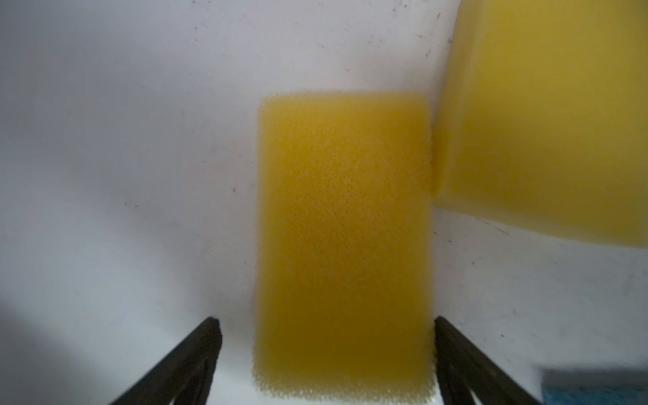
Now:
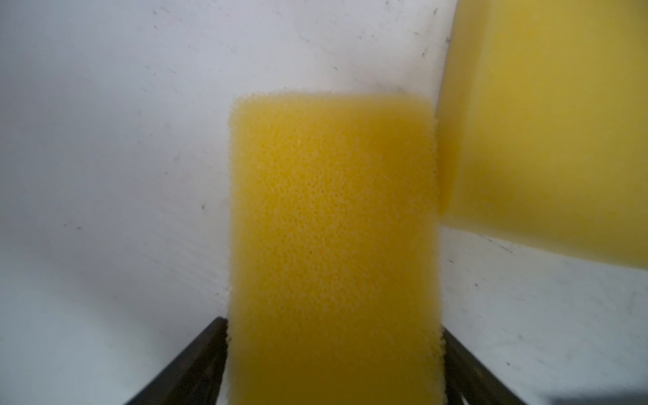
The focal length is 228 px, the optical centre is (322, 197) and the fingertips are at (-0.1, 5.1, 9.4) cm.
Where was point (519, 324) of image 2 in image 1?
[513, 300]
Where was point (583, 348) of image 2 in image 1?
[578, 326]
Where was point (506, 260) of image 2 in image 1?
[502, 241]
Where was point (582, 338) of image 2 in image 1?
[576, 316]
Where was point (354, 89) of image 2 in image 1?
[362, 88]
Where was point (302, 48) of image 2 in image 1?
[318, 52]
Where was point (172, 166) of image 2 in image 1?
[209, 155]
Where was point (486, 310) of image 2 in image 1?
[482, 286]
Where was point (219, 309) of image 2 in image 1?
[247, 276]
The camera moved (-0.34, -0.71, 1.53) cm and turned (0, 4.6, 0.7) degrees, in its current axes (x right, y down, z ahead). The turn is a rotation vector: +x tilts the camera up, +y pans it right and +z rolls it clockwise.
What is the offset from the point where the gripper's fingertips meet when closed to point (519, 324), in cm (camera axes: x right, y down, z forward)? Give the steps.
In image 1: (513, 300)
Lens distortion: small
With the camera's turn undone = (513, 300) rotated by (0, -4.6, -0.7) degrees = (485, 292)
Parallax in x = 485 − 519 = -34 px
Pixels from centre = 485 − 322 = 163 px
Depth = (focal length × move right − pixels from centre × move ahead) / parallax = (228 × (-0.34) − 163 × 1.53) / (-34) = (-77.52 − 249.39) / (-34) = -326.91 / (-34) = 9.6 cm
Right of the camera ≈ 8.3 cm
Down from the camera ≈ 5.0 cm
From the fingertips = (right, down, depth) − fingertips = (8.3, 5.0, 9.6) − (-0.1, 5.1, 9.4) = (8.4, -0.1, 0.2) cm
Is that point where the fingertips would close? no
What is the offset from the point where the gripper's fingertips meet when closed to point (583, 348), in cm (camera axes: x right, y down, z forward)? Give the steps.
In image 1: (578, 326)
Lens distortion: small
With the camera's turn undone = (578, 326) rotated by (0, -4.6, -0.7) degrees = (541, 313)
Parallax in x = 541 − 583 = -42 px
Pixels from centre = 541 − 322 = 219 px
Depth = (focal length × move right − pixels from centre × move ahead) / parallax = (228 × (-0.34) − 219 × 1.53) / (-42) = (-77.52 − 335.07) / (-42) = -412.59 / (-42) = 9.8 cm
Right of the camera ≈ 11.2 cm
Down from the camera ≈ 6.1 cm
From the fingertips = (right, down, depth) − fingertips = (11.2, 6.1, 9.8) − (-0.1, 5.1, 9.4) = (11.3, 1.0, 0.4) cm
Is that point where the fingertips would close? no
